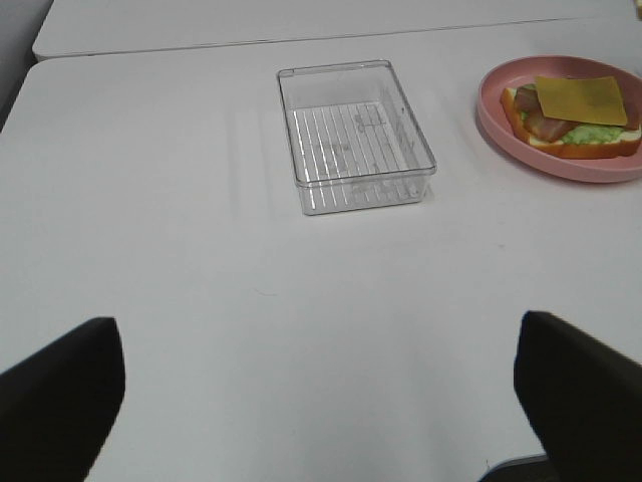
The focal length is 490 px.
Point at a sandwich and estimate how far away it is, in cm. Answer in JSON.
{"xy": [567, 117], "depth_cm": 52.0}
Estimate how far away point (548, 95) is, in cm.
54.4
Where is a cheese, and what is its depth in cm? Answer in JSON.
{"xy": [592, 100], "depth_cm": 54.0}
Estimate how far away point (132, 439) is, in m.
0.342
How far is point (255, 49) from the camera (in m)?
0.681
